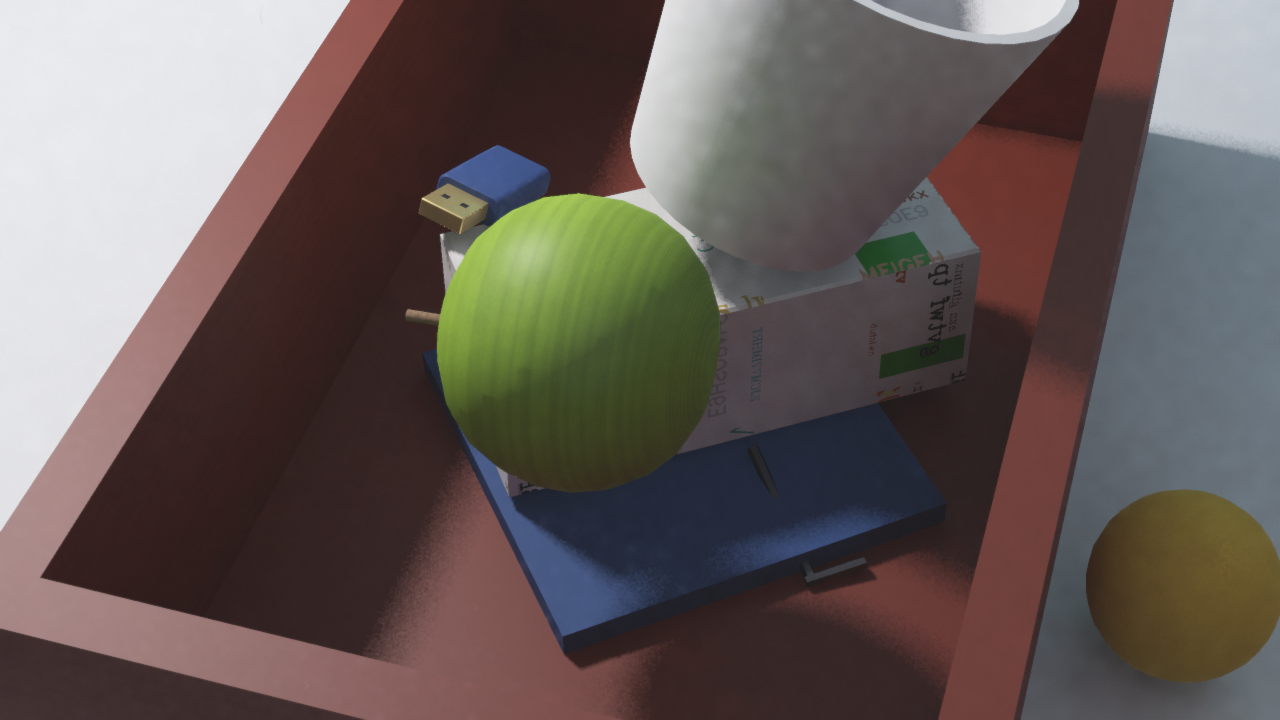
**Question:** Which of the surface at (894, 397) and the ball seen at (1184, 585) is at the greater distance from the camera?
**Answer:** The surface at (894, 397).

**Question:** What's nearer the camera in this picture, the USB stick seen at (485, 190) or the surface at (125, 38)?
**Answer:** The USB stick seen at (485, 190).

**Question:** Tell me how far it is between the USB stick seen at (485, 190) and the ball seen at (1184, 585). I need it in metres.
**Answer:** About 0.186 m.

